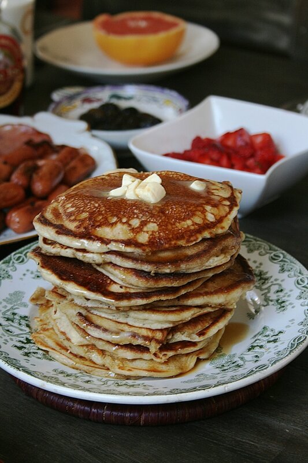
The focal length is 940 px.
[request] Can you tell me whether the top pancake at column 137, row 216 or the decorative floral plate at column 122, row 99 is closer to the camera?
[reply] the top pancake
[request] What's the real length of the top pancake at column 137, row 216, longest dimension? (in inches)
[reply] about 5 in
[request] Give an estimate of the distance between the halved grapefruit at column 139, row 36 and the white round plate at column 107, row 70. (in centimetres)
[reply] about 5 cm
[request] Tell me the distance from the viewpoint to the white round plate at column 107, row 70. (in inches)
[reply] about 41 in
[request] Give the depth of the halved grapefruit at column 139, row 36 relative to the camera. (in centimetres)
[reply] about 106 cm
